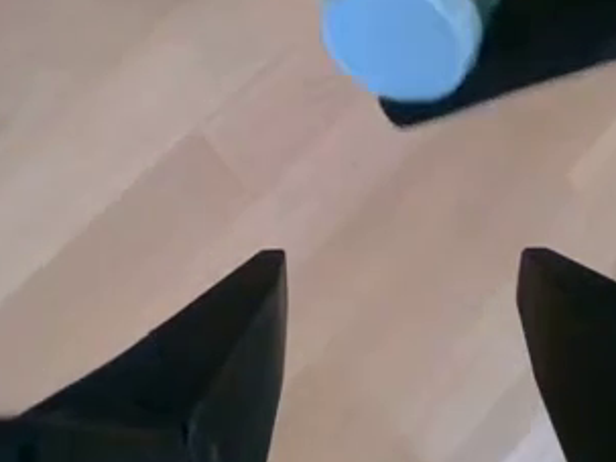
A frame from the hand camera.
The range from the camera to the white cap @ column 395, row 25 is 10.7 cm.
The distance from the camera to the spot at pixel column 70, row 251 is 29.2 cm.
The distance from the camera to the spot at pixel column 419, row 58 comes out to 11.1 cm.
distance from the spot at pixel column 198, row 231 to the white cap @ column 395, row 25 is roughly 22.2 cm
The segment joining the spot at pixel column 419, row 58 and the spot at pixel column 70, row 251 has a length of 22.2 cm.
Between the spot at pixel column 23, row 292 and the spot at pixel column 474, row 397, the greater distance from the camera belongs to the spot at pixel column 474, row 397.
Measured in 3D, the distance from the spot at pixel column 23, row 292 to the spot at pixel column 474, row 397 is 28.8 cm.
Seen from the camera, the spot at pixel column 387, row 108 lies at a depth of 12.3 cm.
